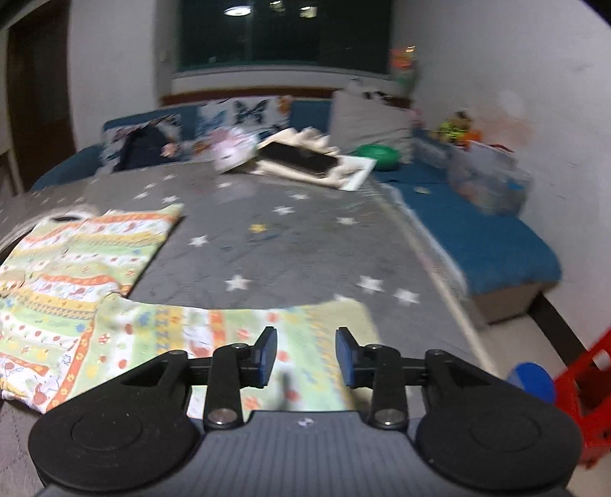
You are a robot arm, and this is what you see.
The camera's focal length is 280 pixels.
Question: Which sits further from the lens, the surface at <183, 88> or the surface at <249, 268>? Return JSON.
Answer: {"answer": "surface at <183, 88>"}

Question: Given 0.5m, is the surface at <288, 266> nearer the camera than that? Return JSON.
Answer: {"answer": true}

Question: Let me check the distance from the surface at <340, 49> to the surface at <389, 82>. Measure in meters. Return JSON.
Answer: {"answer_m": 0.59}

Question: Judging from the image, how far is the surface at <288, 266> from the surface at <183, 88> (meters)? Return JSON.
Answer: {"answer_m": 2.59}

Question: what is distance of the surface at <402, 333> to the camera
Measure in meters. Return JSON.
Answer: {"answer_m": 0.23}

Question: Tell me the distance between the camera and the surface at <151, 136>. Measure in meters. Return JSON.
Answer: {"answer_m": 1.31}

